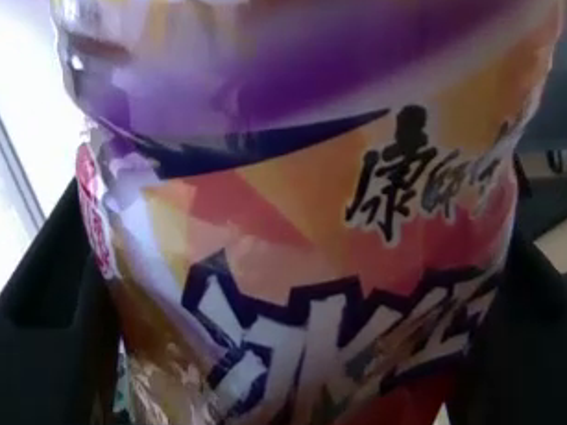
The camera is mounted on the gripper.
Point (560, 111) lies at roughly 770 mm from the camera.
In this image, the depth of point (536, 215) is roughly 866 mm.
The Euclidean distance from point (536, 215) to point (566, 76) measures 205 mm.
